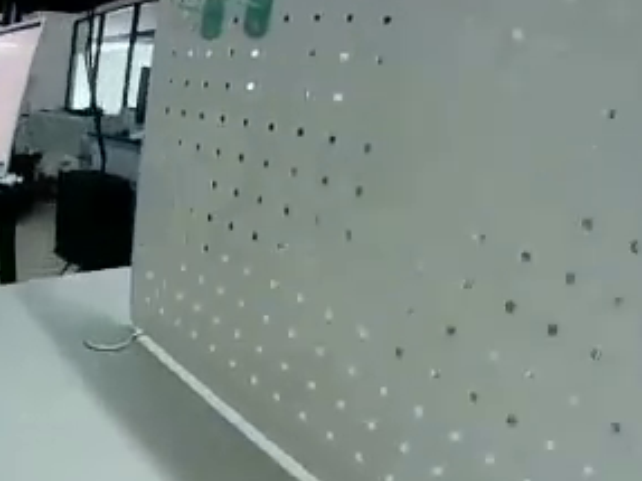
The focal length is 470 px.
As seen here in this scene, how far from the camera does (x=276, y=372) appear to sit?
0.325 metres

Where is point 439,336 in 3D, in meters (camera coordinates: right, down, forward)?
(0.065, 0.049, 0.246)

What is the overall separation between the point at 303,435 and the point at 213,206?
0.597ft

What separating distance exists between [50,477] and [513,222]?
31.6 centimetres

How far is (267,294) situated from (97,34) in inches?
229.14

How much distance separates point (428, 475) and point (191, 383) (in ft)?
0.763

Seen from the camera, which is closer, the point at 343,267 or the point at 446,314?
the point at 446,314

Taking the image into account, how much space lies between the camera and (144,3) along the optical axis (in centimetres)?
467.7

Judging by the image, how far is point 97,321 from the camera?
463 mm

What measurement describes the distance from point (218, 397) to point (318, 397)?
111mm

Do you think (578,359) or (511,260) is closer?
(578,359)

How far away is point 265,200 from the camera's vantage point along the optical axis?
0.322m

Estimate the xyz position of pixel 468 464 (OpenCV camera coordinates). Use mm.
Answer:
(88, 116, 233)

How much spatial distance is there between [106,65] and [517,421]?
575.5cm

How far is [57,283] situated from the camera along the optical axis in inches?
20.97

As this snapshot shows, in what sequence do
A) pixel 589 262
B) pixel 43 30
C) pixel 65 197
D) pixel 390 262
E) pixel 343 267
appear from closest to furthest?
pixel 589 262 < pixel 390 262 < pixel 343 267 < pixel 43 30 < pixel 65 197

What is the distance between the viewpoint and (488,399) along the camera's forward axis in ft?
0.744

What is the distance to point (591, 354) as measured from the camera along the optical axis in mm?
193

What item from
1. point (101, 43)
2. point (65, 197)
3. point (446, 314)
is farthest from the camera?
point (101, 43)

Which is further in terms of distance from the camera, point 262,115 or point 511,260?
point 262,115

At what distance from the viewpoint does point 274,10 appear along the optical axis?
30.0 cm

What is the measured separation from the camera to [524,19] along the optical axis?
0.661 ft

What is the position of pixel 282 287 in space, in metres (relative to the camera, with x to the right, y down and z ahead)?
(-0.025, 0.032, 0.317)
